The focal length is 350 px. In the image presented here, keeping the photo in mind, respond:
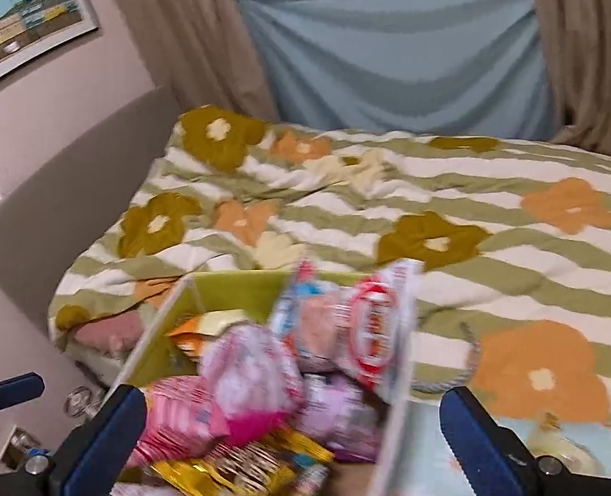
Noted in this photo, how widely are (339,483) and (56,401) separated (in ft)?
4.035

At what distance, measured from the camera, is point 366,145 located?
3.662 ft

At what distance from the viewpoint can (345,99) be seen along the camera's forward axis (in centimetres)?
139.5

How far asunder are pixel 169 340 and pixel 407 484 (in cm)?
28.5

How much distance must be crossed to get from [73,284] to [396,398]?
889mm

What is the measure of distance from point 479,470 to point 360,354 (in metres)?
0.175

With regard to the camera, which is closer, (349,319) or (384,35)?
(349,319)

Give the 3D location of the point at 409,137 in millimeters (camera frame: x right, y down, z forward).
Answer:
(359, -389, 1134)

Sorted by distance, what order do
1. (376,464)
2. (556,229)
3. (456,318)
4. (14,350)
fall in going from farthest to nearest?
(14,350)
(556,229)
(456,318)
(376,464)

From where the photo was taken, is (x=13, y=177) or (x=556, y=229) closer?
(x=556, y=229)

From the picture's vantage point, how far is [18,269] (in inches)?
32.85

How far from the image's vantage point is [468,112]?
124.0cm

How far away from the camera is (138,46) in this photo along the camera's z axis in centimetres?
125.4

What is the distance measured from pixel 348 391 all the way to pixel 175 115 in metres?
1.457

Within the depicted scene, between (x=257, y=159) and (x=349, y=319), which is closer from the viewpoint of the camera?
(x=349, y=319)

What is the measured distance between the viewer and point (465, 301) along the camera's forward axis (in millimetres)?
593

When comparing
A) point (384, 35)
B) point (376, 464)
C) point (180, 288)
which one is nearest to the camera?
point (376, 464)

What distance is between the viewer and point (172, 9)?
1.106 meters

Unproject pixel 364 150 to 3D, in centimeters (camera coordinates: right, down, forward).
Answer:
(18.7, -31.4, 107.8)

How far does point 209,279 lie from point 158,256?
1.696 feet

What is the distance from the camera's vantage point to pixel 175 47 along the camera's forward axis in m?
1.238

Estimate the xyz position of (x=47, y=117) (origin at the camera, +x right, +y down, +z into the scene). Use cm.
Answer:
(-91.1, -50.8, 94.3)

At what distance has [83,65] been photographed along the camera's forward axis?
104.5 centimetres
